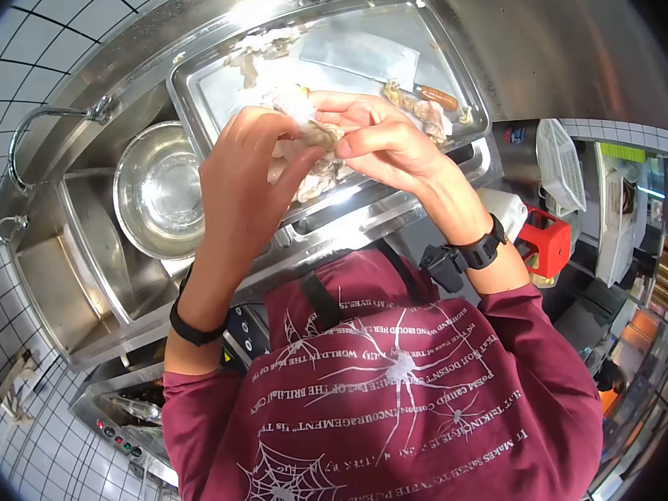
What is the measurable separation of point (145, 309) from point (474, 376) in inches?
28.27

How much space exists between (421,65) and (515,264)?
0.429 metres

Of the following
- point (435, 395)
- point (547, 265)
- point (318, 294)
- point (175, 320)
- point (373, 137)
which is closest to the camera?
point (373, 137)

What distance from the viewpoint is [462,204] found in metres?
0.238

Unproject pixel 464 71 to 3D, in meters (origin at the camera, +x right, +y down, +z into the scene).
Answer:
(0.297, -0.390, 0.412)

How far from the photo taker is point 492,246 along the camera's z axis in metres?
0.253

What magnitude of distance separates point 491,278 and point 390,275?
0.176 meters

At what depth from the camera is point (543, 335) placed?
0.205 metres

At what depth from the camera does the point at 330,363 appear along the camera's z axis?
24.4 centimetres

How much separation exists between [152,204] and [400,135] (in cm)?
76.3

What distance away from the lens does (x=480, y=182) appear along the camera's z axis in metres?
0.515

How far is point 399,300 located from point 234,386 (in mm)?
270

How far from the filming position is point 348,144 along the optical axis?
0.633ft

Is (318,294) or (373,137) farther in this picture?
(318,294)

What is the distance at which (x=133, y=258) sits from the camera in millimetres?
728

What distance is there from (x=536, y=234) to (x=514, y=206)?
0.309 meters

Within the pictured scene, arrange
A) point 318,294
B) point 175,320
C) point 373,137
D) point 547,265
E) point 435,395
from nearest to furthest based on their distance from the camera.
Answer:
point 373,137
point 435,395
point 175,320
point 318,294
point 547,265

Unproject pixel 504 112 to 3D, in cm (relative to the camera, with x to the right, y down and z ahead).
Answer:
(39.9, -31.1, 43.1)

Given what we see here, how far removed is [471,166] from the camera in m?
0.501

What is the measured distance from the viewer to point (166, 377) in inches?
9.89

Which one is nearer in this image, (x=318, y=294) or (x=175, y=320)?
(x=175, y=320)

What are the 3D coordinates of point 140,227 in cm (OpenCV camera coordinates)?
(-59.2, -6.8, 62.4)

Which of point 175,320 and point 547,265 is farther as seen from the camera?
point 547,265
